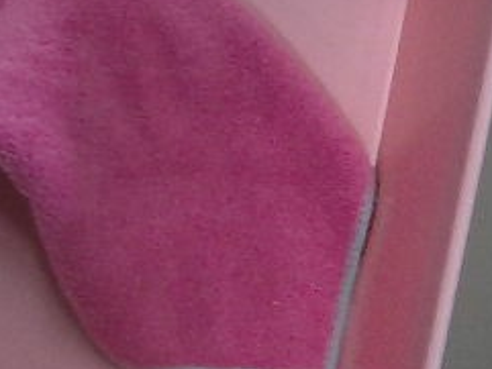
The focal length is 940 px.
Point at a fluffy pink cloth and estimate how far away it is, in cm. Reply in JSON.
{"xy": [190, 172], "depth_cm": 37.0}
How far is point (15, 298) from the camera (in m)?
0.39
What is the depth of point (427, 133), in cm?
33.3
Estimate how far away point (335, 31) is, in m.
0.39
